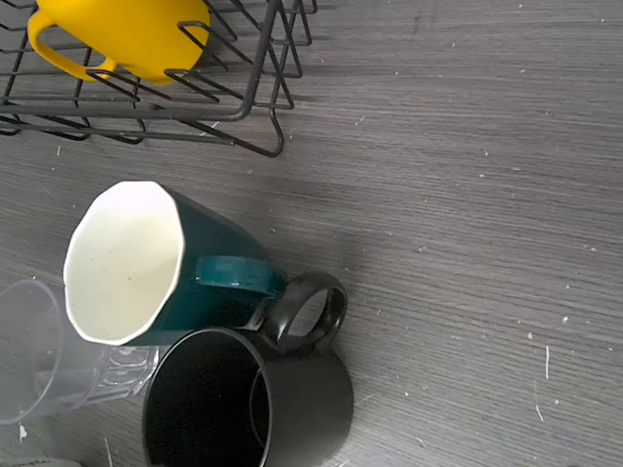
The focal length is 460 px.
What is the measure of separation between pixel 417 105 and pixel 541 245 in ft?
0.415

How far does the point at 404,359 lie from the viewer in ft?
0.955

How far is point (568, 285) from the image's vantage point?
252mm

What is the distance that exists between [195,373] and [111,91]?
30.9 cm

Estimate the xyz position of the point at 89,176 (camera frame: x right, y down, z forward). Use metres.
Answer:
(-0.205, -0.051, 0.470)

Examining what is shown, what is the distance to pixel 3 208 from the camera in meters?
0.523

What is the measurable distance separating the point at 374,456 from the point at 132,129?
0.343 m

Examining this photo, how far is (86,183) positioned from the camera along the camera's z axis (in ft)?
1.539

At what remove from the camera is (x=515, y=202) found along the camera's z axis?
0.277m

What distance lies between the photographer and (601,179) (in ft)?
0.836

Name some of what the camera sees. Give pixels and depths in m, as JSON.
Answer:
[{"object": "inverted yellow mug", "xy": [120, 1], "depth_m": 0.331}]

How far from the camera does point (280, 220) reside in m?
0.358

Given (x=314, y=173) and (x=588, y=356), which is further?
(x=314, y=173)

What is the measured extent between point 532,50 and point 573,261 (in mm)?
135

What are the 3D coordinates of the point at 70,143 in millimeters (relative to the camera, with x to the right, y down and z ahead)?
(-232, -83, 492)

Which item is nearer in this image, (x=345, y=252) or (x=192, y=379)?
(x=192, y=379)

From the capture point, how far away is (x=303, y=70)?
37.8cm

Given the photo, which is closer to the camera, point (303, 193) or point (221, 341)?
point (221, 341)
